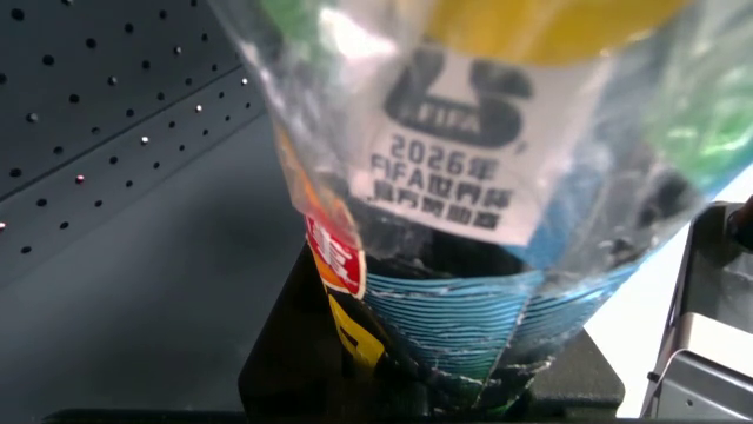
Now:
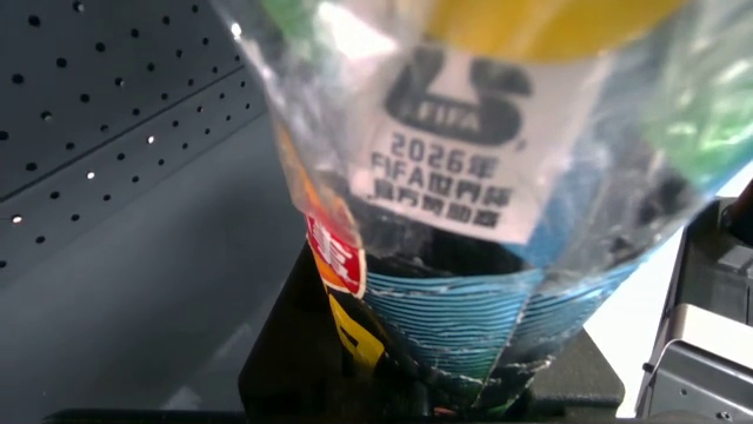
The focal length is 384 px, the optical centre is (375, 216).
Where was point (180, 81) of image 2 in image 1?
[177, 80]
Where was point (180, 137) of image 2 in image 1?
[177, 138]
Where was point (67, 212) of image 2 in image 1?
[55, 220]
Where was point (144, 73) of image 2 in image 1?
[138, 72]
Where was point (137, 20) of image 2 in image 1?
[131, 16]
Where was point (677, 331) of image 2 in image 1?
[683, 341]
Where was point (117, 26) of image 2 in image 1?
[109, 21]
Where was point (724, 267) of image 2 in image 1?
[730, 275]
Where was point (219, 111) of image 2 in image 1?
[218, 111]
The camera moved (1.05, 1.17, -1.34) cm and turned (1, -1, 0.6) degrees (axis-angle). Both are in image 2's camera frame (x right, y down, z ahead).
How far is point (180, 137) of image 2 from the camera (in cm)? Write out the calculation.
In image 1: (177, 138)
Lens distortion: small
Corrected for the turn = (177, 138) rotated by (-1, 1, -0.6) degrees = (185, 148)
Shift in y = 148 - 137 = 11 px
Pixels from centre = 148 - 216 = -68 px
Depth = (focal length * move down - pixels from centre * move ahead) / shift = (384 * 1.17 - (-68) * (-1.34)) / 11 = (449.28 - 91.12) / 11 = 358.16 / 11 = 32.6 cm
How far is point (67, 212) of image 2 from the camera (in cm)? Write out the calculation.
In image 1: (55, 220)
Lens distortion: small
Corrected for the turn = (55, 220) rotated by (-1, 1, -0.6) degrees = (66, 230)
Shift in y = 230 - 212 = 18 px
Pixels from centre = 230 - 216 = 14 px
Depth = (focal length * move down - pixels from centre * move ahead) / shift = (384 * 1.17 - 14 * (-1.34)) / 18 = (449.28 - (-18.76)) / 18 = 468.04 / 18 = 26.0 cm
